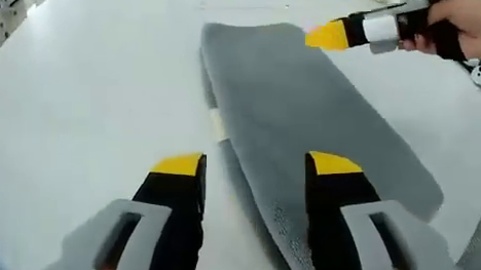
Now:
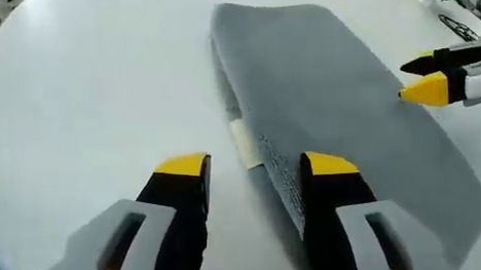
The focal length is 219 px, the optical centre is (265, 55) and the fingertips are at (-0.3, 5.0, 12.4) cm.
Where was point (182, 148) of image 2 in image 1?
[174, 149]
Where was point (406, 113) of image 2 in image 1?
[365, 119]
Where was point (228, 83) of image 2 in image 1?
[213, 95]
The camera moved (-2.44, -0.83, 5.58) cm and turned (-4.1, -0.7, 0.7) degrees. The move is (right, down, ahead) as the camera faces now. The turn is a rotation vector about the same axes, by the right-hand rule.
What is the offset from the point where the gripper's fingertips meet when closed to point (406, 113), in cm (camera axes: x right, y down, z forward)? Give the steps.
Same point in image 1: (365, 119)
Lens distortion: too large to triangulate
Depth ≈ 16.3 cm
Right of the camera ≈ 12.9 cm
Down from the camera ≈ 5.3 cm
From the fingertips = (right, down, depth) − fingertips = (12.9, 5.3, 16.3) − (-0.3, 5.0, 12.4) = (13.2, 0.3, 3.9) cm
Is that point where the fingertips would close? no
